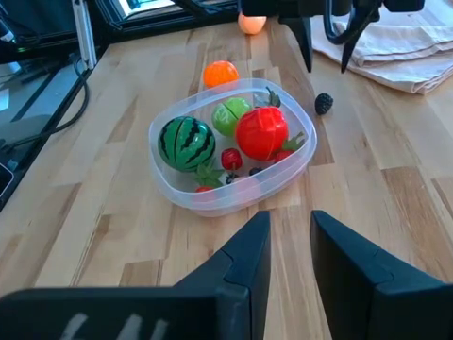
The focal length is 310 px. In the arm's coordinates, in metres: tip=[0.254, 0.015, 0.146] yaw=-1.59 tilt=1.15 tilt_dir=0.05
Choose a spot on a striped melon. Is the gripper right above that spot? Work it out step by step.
Striped melon: pixel (188, 141)
Where the gripper would land: below the image
Error right in the image ≈ -0.103 m
Error up in the image ≈ 0.172 m
Image right, in the arm's axes = (cos(yaw), sin(yaw)) = (cos(-1.59), sin(-1.59)) = (-0.019, -1.000)
Image up, in the arm's axes = (-sin(yaw), cos(yaw)) = (1.000, -0.019)
Move = error right × image right + error up × image up = -0.103 × (-0.019, -1.000) + 0.172 × (1.000, -0.019) = (0.174, 0.100) m
New position = tip + move = (0.254, 0.015) + (0.174, 0.100) = (0.428, 0.115) m
Distance to move = √(0.174² + 0.100²) = 0.201 m
Lined up (within 0.02 m)? 0.201 ≥ 0.02, so no
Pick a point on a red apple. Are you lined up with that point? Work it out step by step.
Red apple: pixel (261, 131)
Where the gripper would land: below the image
Error right in the image ≈ -0.030 m
Error up in the image ≈ 0.178 m
Image right, in the arm's axes = (cos(yaw), sin(yaw)) = (cos(-1.59), sin(-1.59)) = (-0.019, -1.000)
Image up, in the arm's axes = (-sin(yaw), cos(yaw)) = (1.000, -0.019)
Move = error right × image right + error up × image up = -0.030 × (-0.019, -1.000) + 0.178 × (1.000, -0.019) = (0.179, 0.027) m
New position = tip + move = (0.254, 0.015) + (0.179, 0.027) = (0.433, 0.042) m
Distance to move = √(0.179² + 0.027²) = 0.181 m
Lined up (within 0.02 m)? 0.181 ≥ 0.02, so no
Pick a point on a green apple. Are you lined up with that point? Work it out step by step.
Green apple: pixel (233, 113)
Where the gripper would land: below the image
Error right in the image ≈ -0.062 m
Error up in the image ≈ 0.218 m
Image right, in the arm's axes = (cos(yaw), sin(yaw)) = (cos(-1.59), sin(-1.59)) = (-0.019, -1.000)
Image up, in the arm's axes = (-sin(yaw), cos(yaw)) = (1.000, -0.019)
Move = error right × image right + error up × image up = -0.062 × (-0.019, -1.000) + 0.218 × (1.000, -0.019) = (0.219, 0.058) m
New position = tip + move = (0.254, 0.015) + (0.219, 0.058) = (0.473, 0.073) m
Distance to move = √(0.219² + 0.058²) = 0.227 m
Lined up (within 0.02 m)? 0.227 ≥ 0.02, so no
